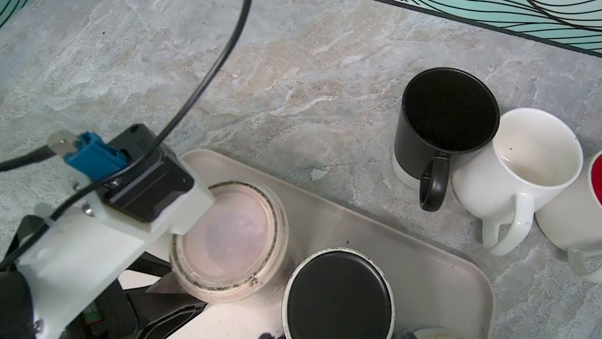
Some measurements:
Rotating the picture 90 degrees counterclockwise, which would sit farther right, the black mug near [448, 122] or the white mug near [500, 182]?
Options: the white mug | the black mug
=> the white mug
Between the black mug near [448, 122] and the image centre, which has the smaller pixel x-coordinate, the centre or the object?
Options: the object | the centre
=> the centre
